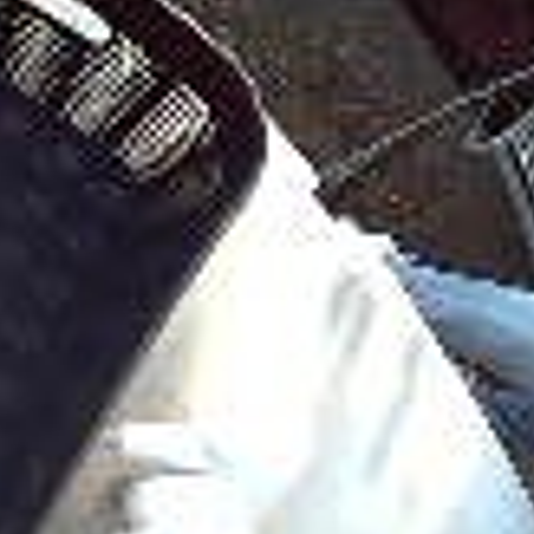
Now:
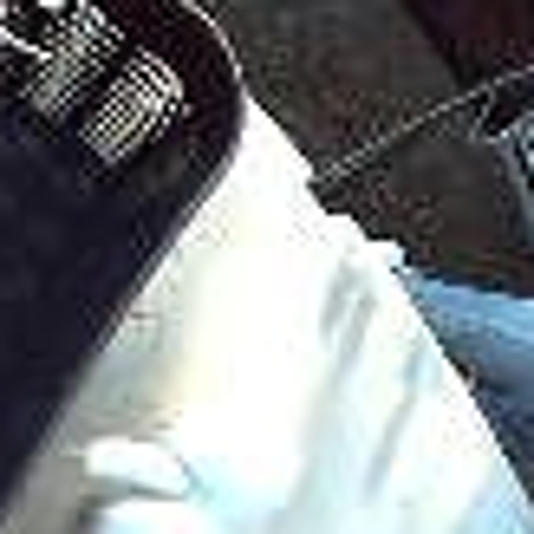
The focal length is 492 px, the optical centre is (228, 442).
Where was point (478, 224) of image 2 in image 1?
[477, 222]
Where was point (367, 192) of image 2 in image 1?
[369, 191]
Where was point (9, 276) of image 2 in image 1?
[50, 277]
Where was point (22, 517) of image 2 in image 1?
[66, 496]
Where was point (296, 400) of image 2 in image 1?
[305, 390]
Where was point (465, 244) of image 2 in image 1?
[463, 241]
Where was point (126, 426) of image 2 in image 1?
[153, 410]
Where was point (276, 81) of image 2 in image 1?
[278, 81]
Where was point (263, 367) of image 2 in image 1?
[276, 360]
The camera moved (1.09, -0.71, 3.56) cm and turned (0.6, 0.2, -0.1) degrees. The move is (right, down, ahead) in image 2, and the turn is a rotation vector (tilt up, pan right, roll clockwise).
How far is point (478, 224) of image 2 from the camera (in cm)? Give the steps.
Match in image 1: (477, 222)
Lens distortion: too large to triangulate
Estimated depth ≈ 108.2 cm
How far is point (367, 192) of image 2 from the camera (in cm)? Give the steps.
Match in image 1: (369, 191)
Lens distortion: too large to triangulate
Estimated depth ≈ 93.3 cm
